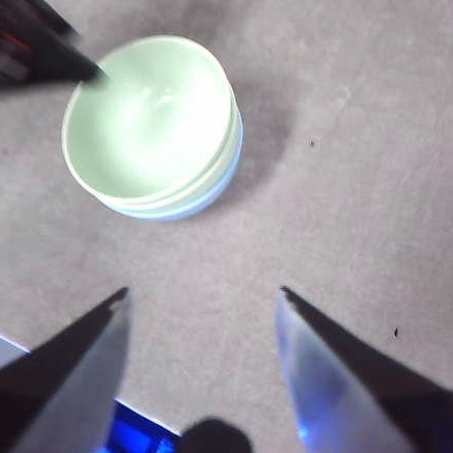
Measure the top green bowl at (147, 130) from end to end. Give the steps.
Physical size ≈ 13.4 cm
Edge pixels: (83, 186), (213, 56)
Size in pixels = √((213 - 83)² + (186 - 56)²) = 184 px
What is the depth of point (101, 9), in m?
0.52
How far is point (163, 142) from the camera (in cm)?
40.7
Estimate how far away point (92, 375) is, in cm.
9.7
